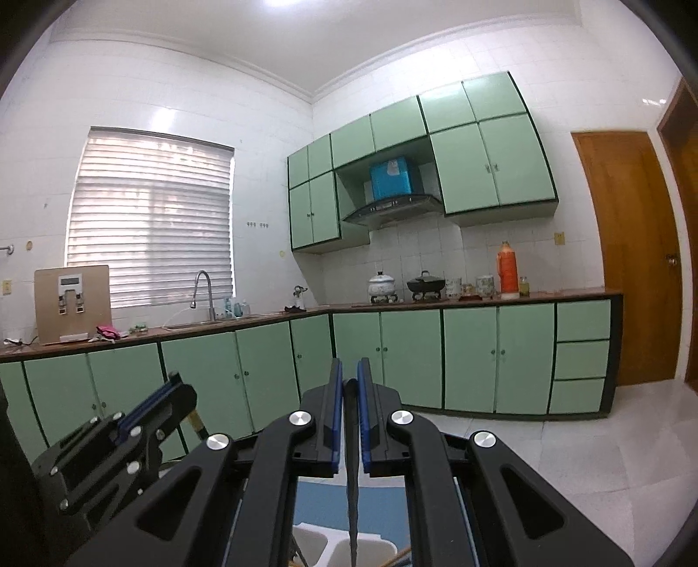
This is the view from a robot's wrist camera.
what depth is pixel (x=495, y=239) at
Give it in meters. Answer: 1.860
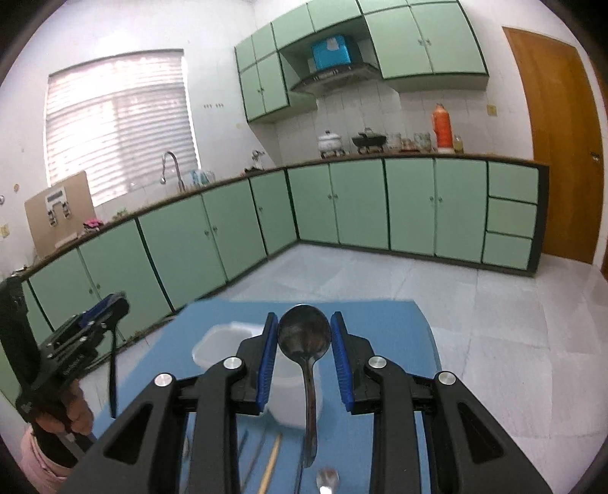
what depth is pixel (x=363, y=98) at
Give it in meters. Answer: 1.788
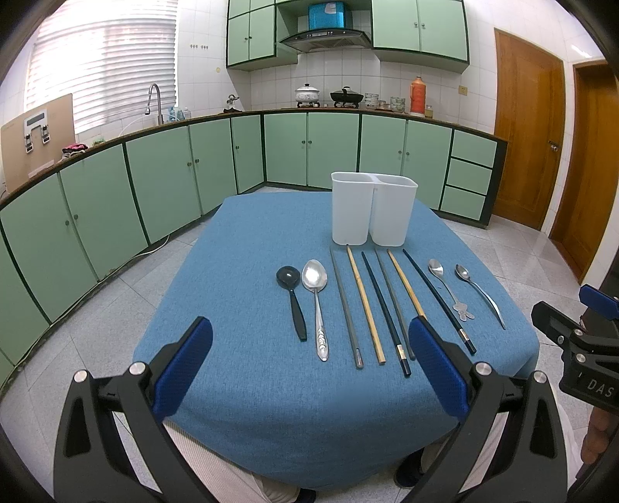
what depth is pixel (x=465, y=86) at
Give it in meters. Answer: 1.458
